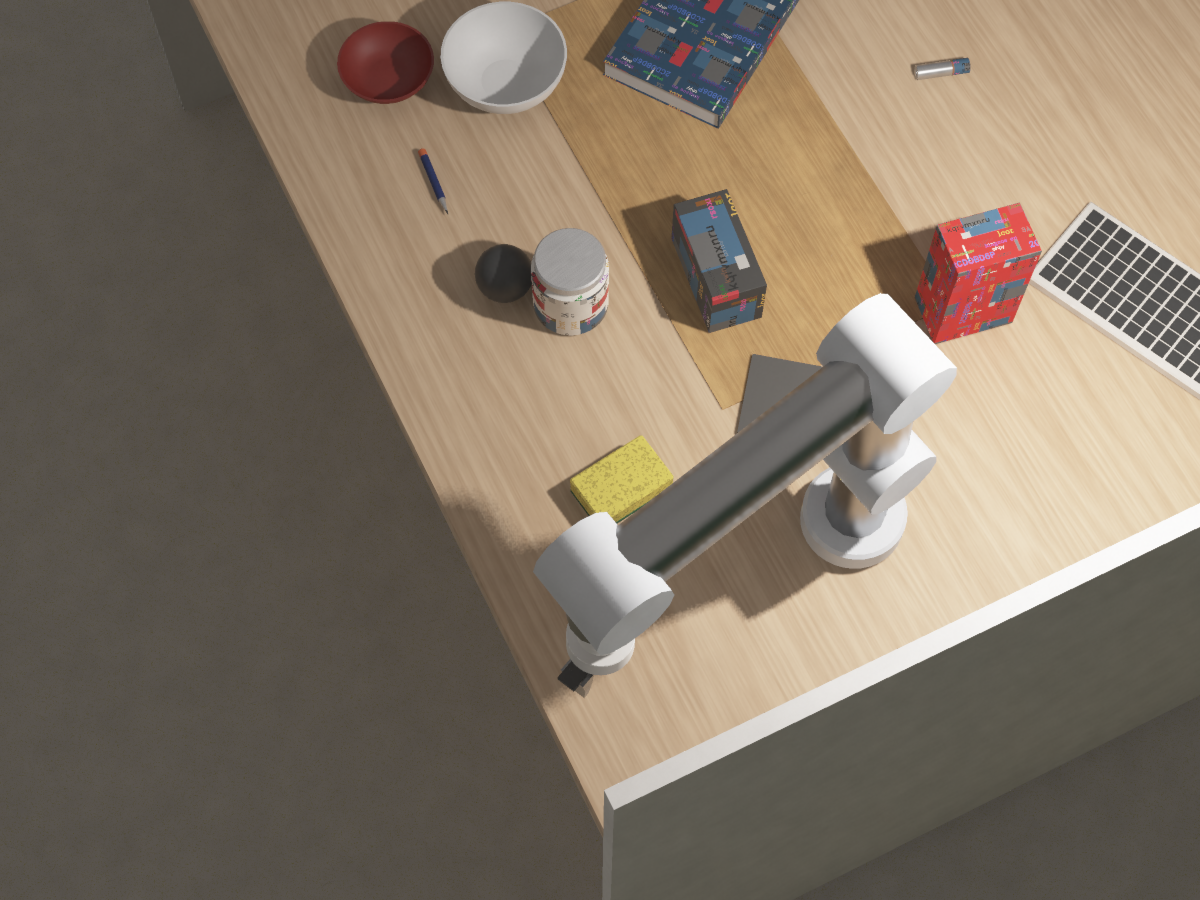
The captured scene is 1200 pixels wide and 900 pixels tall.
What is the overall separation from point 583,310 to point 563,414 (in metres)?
0.12

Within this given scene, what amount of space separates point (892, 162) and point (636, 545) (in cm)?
81.5

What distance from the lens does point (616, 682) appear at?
6.807 ft

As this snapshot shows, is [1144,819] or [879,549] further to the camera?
[1144,819]

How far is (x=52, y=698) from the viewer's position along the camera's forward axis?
286.6 centimetres

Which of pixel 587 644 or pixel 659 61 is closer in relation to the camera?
pixel 587 644

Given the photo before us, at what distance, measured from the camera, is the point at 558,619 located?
2.10 meters

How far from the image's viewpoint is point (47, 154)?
324.5 cm

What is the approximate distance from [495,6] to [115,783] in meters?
1.24

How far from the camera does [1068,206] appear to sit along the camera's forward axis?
2.31 metres

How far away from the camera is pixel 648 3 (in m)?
2.39

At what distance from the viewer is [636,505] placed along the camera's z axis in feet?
7.01

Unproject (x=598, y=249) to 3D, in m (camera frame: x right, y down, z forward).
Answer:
(-0.002, -0.220, 2.166)

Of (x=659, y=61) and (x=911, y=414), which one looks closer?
(x=911, y=414)

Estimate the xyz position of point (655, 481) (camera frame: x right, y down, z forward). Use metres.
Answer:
(0.060, 0.034, 2.135)

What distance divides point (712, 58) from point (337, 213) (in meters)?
0.48

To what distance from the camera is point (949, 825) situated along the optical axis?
2793 millimetres
